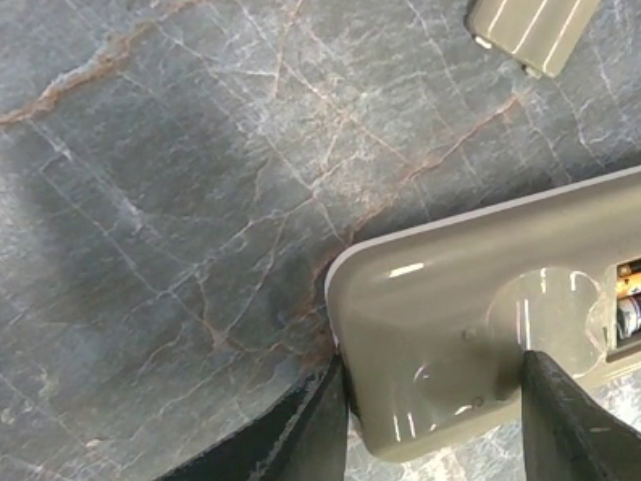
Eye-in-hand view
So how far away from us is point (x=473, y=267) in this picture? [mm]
134
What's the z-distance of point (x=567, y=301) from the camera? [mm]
140
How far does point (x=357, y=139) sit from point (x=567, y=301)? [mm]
54
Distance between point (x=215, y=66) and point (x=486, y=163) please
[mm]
59
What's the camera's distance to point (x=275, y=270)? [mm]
142
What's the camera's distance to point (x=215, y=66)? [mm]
128
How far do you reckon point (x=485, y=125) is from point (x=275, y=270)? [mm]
53
